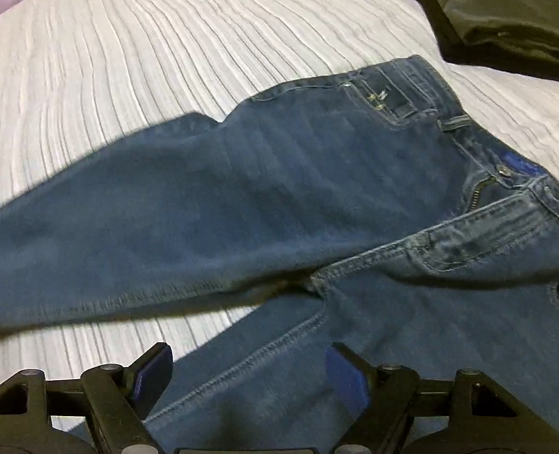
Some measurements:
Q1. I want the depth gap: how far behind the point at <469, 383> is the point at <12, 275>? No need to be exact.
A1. 225 mm

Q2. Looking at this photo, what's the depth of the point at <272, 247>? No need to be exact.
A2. 272 mm

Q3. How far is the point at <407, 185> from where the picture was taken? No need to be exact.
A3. 290 mm

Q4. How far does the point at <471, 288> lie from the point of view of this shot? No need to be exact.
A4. 246 mm

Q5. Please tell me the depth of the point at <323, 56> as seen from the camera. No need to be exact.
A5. 409 mm

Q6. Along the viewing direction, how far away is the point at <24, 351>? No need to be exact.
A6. 264 mm

